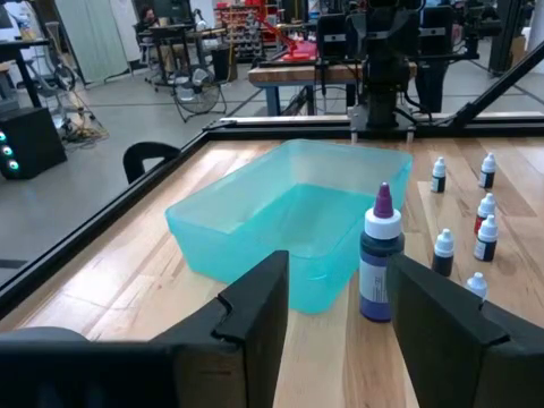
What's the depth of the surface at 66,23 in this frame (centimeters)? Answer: 523.5 centimeters
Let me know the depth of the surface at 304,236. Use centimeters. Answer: 43.8 centimeters
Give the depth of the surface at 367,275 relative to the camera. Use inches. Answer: 11.1 inches
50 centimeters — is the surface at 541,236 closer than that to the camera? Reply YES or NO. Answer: YES
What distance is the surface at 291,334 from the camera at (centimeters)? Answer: 30.5 centimeters
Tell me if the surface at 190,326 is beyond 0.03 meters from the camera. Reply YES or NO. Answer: YES
